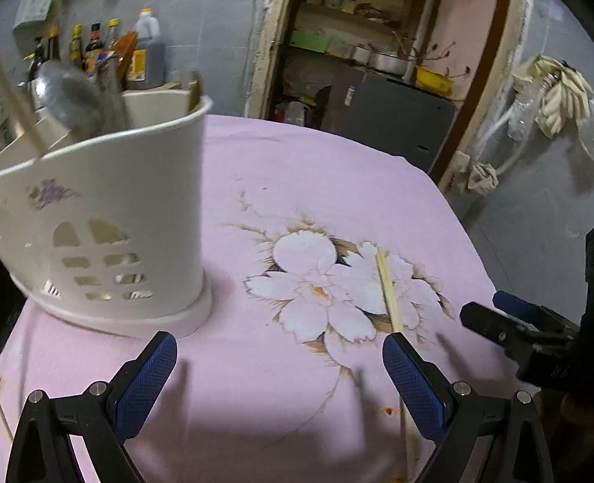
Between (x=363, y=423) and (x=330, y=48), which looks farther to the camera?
(x=330, y=48)

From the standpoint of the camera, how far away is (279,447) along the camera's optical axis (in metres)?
0.104

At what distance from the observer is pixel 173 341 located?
0.099 metres

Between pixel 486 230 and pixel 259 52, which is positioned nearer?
pixel 259 52

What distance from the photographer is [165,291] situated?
113 mm

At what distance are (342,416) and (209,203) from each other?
204 millimetres

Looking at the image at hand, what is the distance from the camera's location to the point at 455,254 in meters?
0.283

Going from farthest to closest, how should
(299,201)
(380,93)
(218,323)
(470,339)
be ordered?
1. (380,93)
2. (299,201)
3. (470,339)
4. (218,323)

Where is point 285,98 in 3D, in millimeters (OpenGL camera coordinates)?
(-64, 964, -1530)

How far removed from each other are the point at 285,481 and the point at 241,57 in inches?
31.30

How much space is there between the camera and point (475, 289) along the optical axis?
0.810 ft

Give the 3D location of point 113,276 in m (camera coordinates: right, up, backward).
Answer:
(-0.080, -0.014, -0.091)

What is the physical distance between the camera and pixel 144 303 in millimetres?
110

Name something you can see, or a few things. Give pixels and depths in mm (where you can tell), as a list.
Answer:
- metal ladle (70, 97)
- white plastic utensil holder (97, 222): 70 mm

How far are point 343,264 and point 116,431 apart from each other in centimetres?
19.4

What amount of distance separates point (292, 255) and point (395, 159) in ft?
1.144

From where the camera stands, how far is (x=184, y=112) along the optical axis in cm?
8.7

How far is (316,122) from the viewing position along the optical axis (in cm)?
156.9
